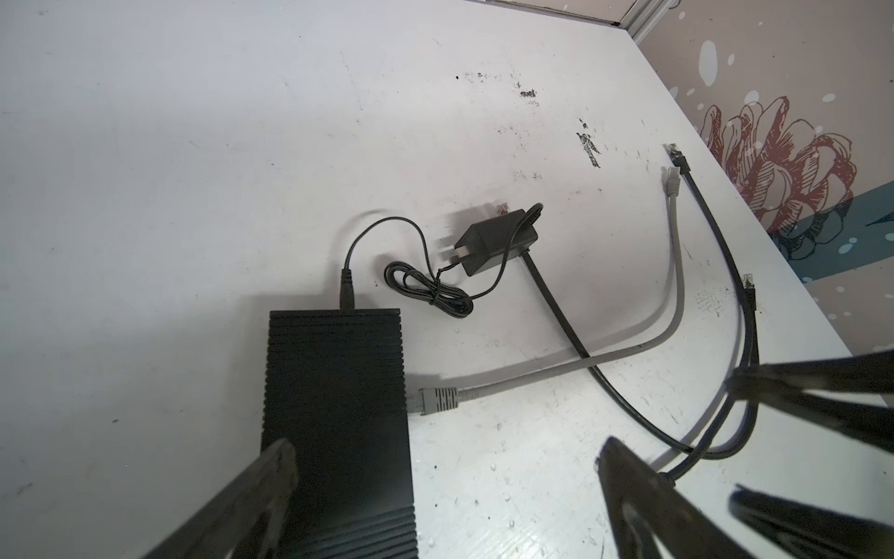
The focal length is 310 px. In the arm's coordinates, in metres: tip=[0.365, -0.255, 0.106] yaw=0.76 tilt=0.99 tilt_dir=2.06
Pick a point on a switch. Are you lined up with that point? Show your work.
Switch: pixel (338, 411)
Where the gripper would land if lowered straight down: (388, 450)
Error right in the picture ≈ -0.025 m
Error up in the picture ≈ 0.016 m
Picture right, in the arm's axes = (cos(yaw), sin(yaw)) = (cos(0.76), sin(0.76)) = (0.725, 0.689)
Picture up, in the arm's axes = (-sin(yaw), cos(yaw)) = (-0.689, 0.725)
Move = error right × picture right + error up × picture up = -0.025 × (0.725, 0.689) + 0.016 × (-0.689, 0.725) = (-0.029, -0.006) m
Target = tip + move = (0.365, -0.255) + (-0.029, -0.006) = (0.336, -0.261) m
Length of the move = √((-0.029)² + (-0.006)²) = 0.030 m
Lined up (within 0.02 m)? 0.030 ≥ 0.02, so no
